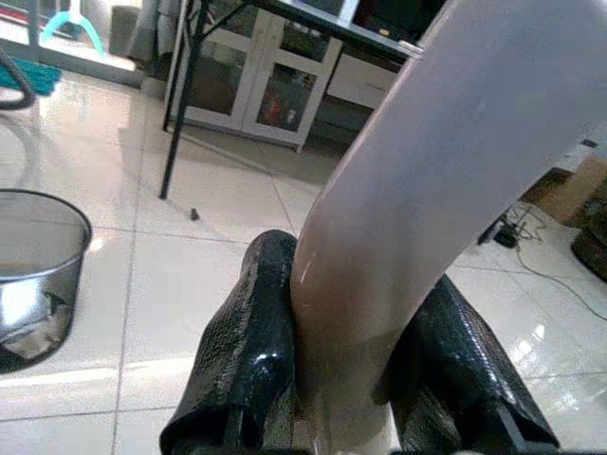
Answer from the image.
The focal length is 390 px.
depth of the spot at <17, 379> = 68.3 cm
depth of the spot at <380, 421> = 7.4 cm
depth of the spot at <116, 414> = 69.2 cm
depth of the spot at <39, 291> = 60.4 cm
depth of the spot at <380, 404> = 7.1 cm
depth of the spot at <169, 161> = 117.9 cm
